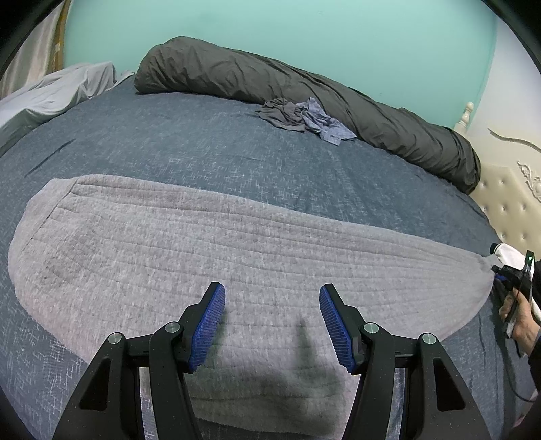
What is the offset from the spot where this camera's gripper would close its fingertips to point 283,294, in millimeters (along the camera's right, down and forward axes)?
(11, 22, 43)

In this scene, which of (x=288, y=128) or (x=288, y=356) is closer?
(x=288, y=356)

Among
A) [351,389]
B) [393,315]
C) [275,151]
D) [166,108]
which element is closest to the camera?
[351,389]

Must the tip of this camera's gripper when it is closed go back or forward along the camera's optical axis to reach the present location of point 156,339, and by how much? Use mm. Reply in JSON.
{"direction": "back", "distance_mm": 68}

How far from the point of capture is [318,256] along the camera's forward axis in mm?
217

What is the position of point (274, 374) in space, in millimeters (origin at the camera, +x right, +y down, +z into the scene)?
(2, 101, 119)

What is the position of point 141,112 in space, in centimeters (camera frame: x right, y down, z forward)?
(-37.0, -33.3, 43.4)

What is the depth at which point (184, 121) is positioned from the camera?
0.433 meters

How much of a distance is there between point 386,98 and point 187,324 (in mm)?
1228

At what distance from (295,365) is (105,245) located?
185 millimetres

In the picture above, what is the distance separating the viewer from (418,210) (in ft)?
1.510

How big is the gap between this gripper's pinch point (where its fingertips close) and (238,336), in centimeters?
4.9

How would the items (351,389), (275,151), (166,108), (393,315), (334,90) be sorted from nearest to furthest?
(351,389)
(393,315)
(275,151)
(166,108)
(334,90)

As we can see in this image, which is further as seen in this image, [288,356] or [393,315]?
[393,315]

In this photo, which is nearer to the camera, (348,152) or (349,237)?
(349,237)

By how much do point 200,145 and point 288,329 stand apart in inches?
13.90

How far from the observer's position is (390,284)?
22.1cm

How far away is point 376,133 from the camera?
0.696 metres

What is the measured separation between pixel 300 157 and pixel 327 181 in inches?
3.40

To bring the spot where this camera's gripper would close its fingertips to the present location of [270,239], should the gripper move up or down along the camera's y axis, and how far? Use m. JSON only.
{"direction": "up", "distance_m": 0.025}

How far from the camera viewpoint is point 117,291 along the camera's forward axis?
0.392 feet

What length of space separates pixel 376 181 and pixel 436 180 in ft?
1.914

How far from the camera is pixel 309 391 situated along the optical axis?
11.5 centimetres

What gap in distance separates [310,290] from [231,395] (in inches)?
4.62

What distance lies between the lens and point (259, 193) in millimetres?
300

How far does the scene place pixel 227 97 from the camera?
62.0 centimetres

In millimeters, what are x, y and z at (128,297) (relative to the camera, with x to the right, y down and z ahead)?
(-106, 50, 121)
